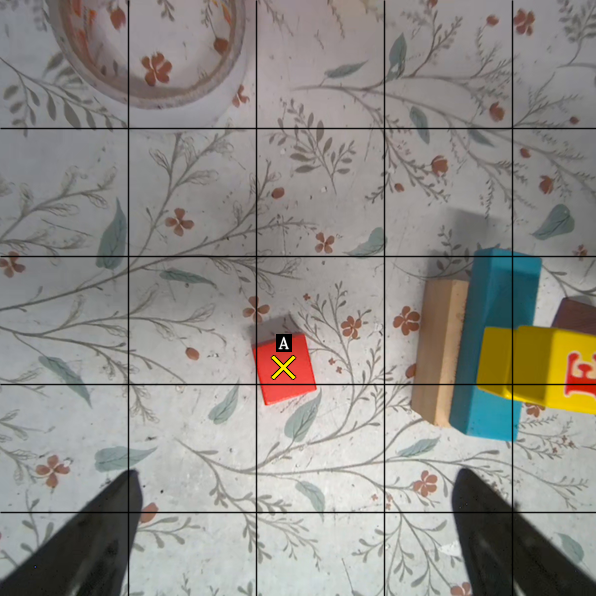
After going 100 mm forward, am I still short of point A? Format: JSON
{"estimate": false}
